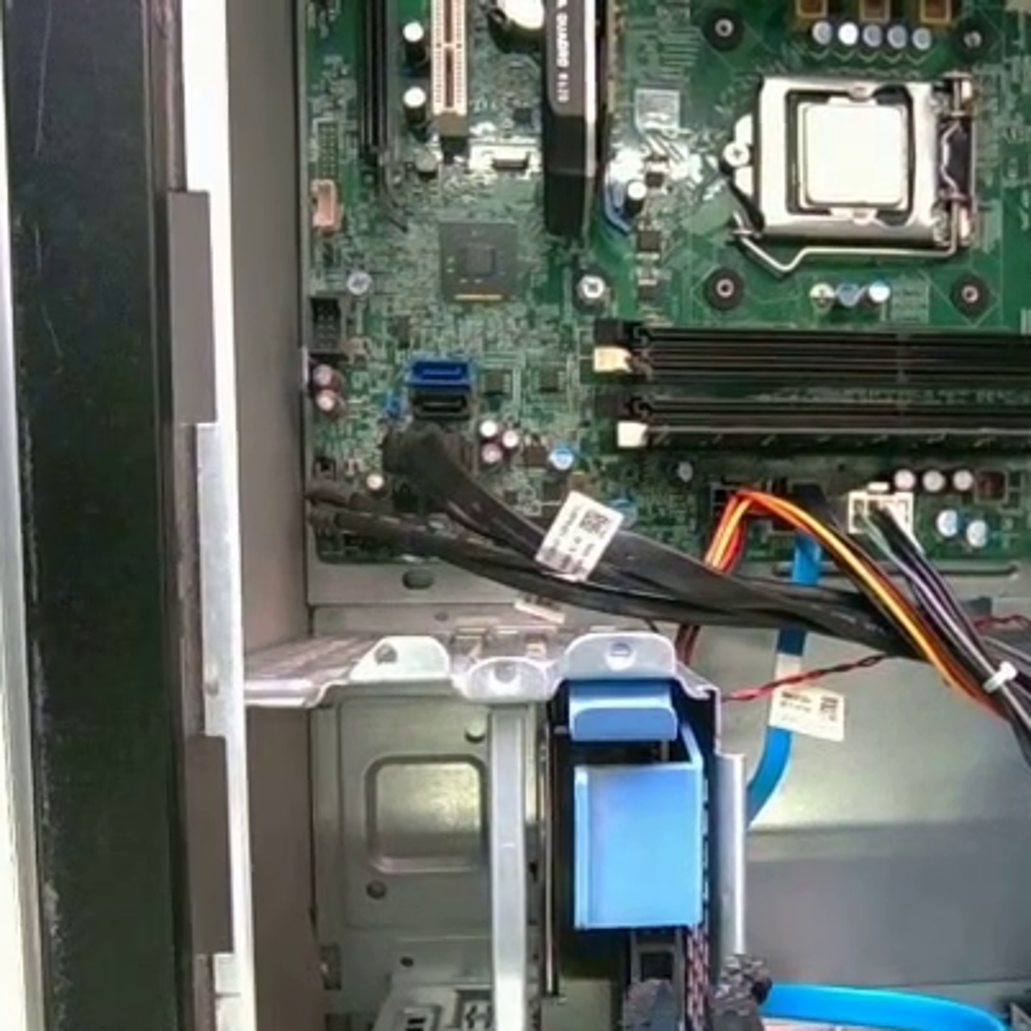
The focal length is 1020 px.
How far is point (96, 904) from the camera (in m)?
0.139
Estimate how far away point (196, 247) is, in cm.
14.0
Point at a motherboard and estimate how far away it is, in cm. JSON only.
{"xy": [675, 255], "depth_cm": 29.6}
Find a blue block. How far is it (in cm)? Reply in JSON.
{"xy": [637, 809], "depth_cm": 16.3}
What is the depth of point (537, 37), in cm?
28.4
